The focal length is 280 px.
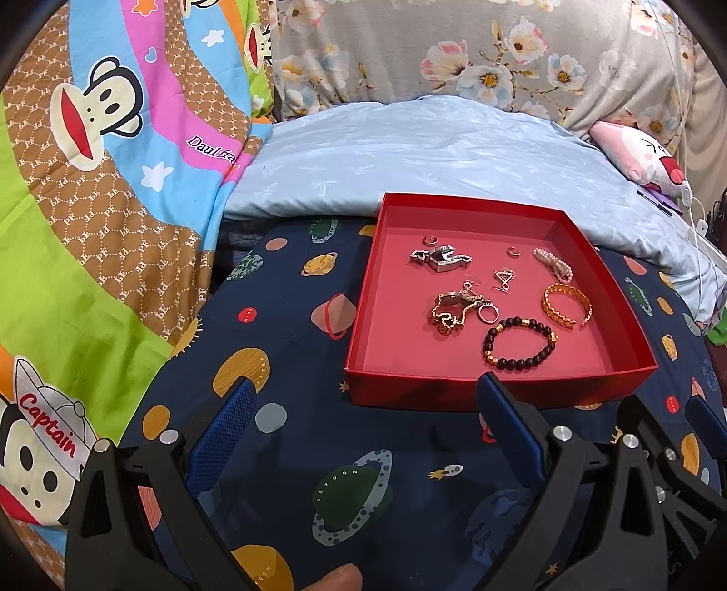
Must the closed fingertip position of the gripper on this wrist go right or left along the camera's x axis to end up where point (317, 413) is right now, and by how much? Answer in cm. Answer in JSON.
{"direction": "left", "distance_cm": 3.2}

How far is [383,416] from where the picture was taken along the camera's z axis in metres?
0.18

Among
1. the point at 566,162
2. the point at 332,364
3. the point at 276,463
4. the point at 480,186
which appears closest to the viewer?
the point at 276,463

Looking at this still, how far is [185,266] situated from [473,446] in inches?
13.83

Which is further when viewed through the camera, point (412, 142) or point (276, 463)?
point (412, 142)

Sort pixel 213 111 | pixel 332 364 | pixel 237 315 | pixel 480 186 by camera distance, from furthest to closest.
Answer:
pixel 213 111, pixel 480 186, pixel 237 315, pixel 332 364

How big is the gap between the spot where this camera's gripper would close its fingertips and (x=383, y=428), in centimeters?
7.0

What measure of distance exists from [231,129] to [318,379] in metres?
0.55

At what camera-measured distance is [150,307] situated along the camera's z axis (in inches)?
10.50

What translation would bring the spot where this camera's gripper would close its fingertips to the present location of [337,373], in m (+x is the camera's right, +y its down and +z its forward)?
(-0.019, 0.025, 0.075)

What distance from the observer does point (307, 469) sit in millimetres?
153

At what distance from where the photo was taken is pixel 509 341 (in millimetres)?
212

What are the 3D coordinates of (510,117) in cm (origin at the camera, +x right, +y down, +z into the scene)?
(53.4, -64.6, 76.0)

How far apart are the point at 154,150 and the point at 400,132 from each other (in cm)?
54.9

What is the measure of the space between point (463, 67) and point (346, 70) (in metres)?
0.43

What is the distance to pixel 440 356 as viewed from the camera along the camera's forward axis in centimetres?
21.0

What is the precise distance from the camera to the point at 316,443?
6.55 inches

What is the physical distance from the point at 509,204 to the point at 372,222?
0.18 metres

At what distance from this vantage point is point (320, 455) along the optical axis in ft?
0.53

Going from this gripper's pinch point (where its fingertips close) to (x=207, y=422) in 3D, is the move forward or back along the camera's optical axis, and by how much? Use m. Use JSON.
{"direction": "back", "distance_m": 0.058}

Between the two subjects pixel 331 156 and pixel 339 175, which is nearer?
pixel 339 175

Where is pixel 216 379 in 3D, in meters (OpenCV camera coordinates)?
(-0.123, 0.070, 0.203)

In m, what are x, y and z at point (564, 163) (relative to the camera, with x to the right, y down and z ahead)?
(0.509, -0.334, 0.514)

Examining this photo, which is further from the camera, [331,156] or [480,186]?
[331,156]

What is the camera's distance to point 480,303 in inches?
9.36

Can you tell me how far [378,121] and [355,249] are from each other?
0.61 metres

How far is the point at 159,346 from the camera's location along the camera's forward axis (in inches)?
10.30
